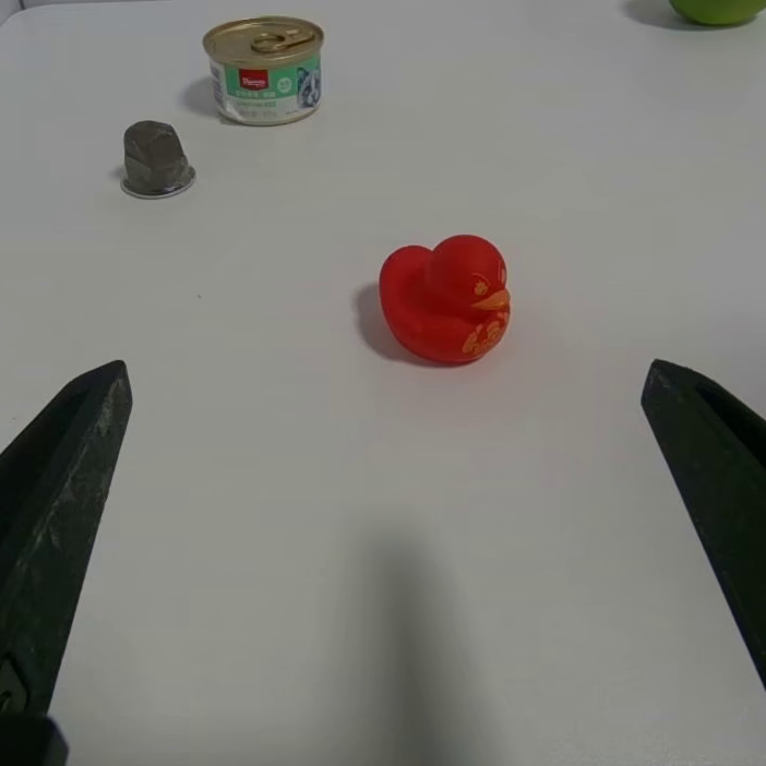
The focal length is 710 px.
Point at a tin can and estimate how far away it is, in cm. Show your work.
Position in the image: (264, 50)
Endpoints: (211, 70), (320, 70)
Apparent size = 320 - 211 = 109 px
Physical size ≈ 5.9 cm
Depth = focal length × physical size / apparent size = 710 × 5.9 / 109 = 38.4 cm
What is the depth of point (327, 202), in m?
0.330
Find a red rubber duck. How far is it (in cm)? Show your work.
Position in the image: (443, 296)
Endpoints: (384, 315), (507, 289)
Apparent size = √((507 - 384)² + (315 - 289)²) = 126 px
Physical size ≈ 4.3 cm
Depth = focal length × physical size / apparent size = 710 × 4.3 / 126 = 24.2 cm
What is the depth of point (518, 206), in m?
0.323
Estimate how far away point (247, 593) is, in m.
0.195
